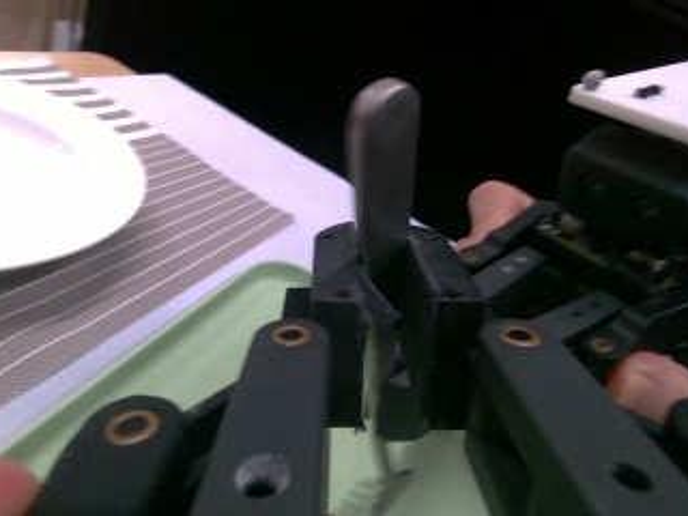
As far as I can tell, the surface at x=46, y=317 is 22.3 cm from the camera.
Measured point to point, the surface at x=46, y=317 and the surface at x=512, y=244 are 21.7 cm apart.
The depth of the surface at x=512, y=244 is 17.9 cm.
Comparing how far the surface at x=110, y=220 and the surface at x=312, y=119 are from the camera, the farther is the surface at x=312, y=119.
The surface at x=151, y=147 has a depth from the camera of 40.0 cm.
Between the surface at x=248, y=489 and the surface at x=110, y=218, the object deeper in the scene is the surface at x=110, y=218.
